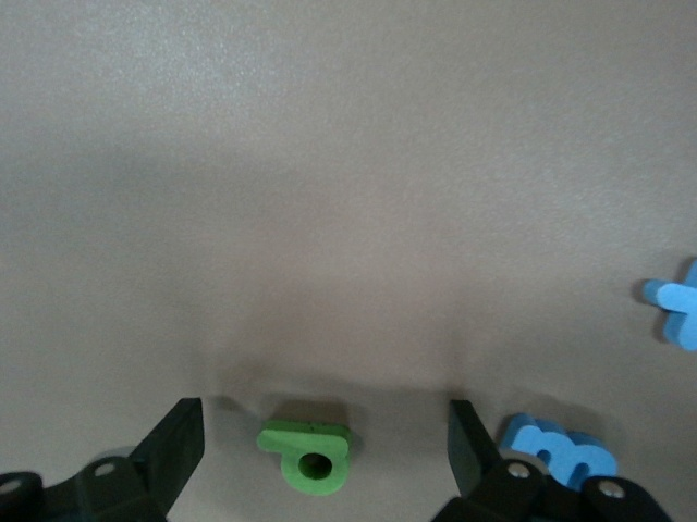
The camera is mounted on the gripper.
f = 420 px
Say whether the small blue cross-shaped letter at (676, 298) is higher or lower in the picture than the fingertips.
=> higher
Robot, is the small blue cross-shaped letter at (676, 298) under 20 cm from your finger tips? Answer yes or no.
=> yes
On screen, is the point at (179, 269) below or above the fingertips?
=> above
